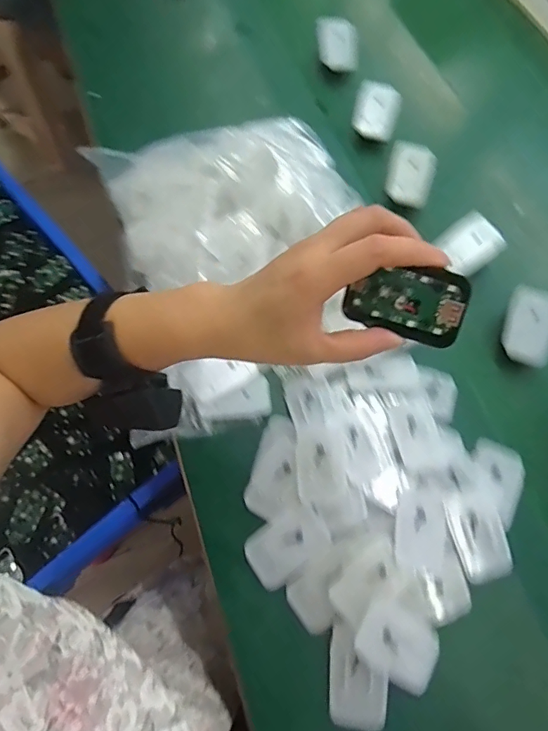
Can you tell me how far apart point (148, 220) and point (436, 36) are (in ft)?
2.57

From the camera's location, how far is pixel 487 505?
41.9 cm

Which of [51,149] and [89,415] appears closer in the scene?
[89,415]

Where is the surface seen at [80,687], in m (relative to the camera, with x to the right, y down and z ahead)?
(-0.097, 0.161, 0.237)

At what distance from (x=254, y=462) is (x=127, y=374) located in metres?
0.16

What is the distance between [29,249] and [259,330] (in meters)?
0.53

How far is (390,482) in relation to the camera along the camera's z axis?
42.2cm

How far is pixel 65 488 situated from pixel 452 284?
1.711 feet

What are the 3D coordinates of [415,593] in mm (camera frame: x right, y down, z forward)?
(116, 186, 388)

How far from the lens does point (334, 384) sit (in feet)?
1.55

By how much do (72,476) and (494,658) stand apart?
489mm

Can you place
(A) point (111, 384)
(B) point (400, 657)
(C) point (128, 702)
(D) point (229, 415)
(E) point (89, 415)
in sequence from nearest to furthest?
(C) point (128, 702) → (A) point (111, 384) → (B) point (400, 657) → (D) point (229, 415) → (E) point (89, 415)

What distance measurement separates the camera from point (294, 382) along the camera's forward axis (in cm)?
47.4

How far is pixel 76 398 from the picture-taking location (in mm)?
353

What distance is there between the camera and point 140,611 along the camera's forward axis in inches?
20.45

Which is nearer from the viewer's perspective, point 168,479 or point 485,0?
point 168,479

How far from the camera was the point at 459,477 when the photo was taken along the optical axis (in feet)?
1.40

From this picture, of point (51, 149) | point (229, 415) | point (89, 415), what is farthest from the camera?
point (51, 149)

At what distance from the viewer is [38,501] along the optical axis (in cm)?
54.7

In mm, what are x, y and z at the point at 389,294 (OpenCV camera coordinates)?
(69, -42, 282)

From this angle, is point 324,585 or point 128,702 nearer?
point 128,702

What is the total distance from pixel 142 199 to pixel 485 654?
554 mm

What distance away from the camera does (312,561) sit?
0.40 metres
